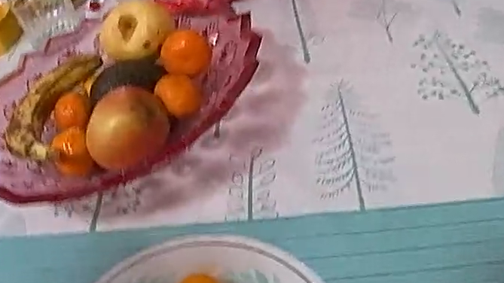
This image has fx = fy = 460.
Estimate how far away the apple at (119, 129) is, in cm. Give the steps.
Actual span ≈ 6.7 cm
Edge pixels: (87, 147), (163, 106)
Apparent span = sqrt((163 - 87)^2 + (147 - 106)^2) = 86 px
Distance from the camera = focal length * actual span / apparent span = 460 * 6.7 / 86 = 35.8 cm
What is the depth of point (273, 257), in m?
0.308
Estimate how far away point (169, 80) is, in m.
0.383
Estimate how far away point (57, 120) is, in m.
0.408
